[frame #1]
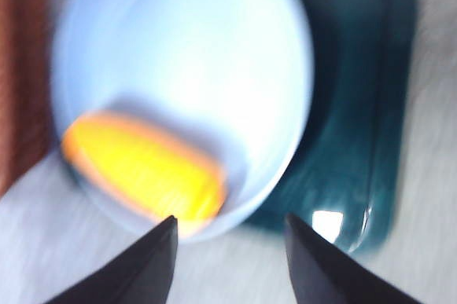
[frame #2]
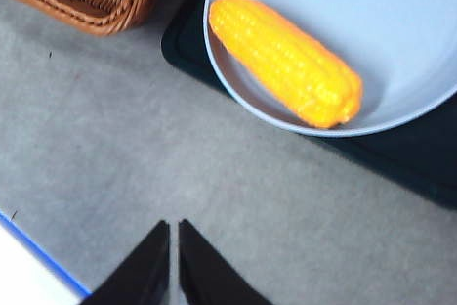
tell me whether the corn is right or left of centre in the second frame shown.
right

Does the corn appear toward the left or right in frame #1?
left

